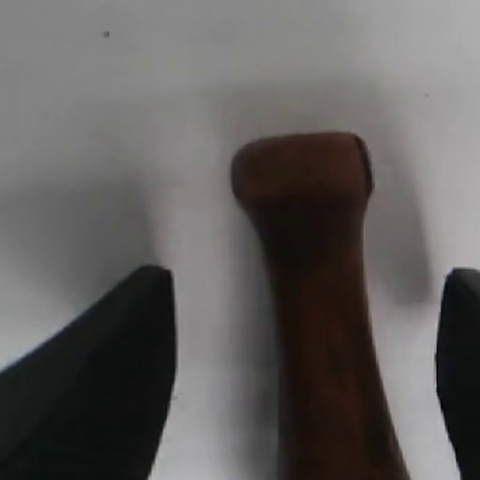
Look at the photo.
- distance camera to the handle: 12 cm
